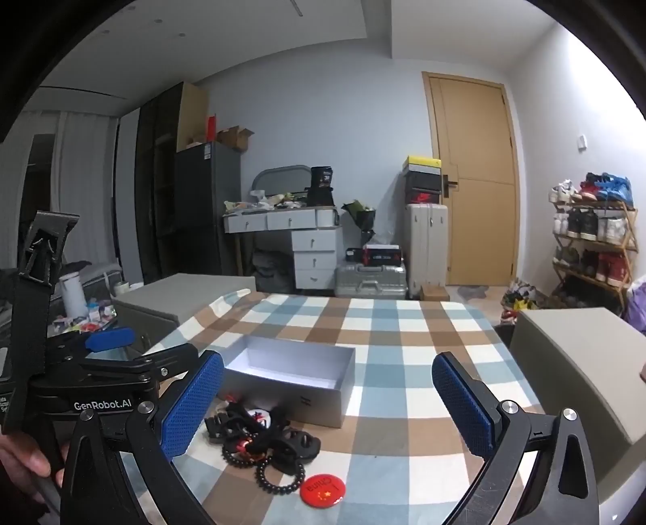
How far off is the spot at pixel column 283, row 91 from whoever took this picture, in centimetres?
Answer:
~198.2cm.
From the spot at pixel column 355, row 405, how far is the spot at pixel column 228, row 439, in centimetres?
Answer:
~17.2cm.
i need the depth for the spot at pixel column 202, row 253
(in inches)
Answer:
~81.4in.
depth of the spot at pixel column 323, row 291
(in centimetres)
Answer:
~200.4cm.
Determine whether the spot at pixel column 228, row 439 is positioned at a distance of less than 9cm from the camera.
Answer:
No.
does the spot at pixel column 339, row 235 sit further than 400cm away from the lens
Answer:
No.
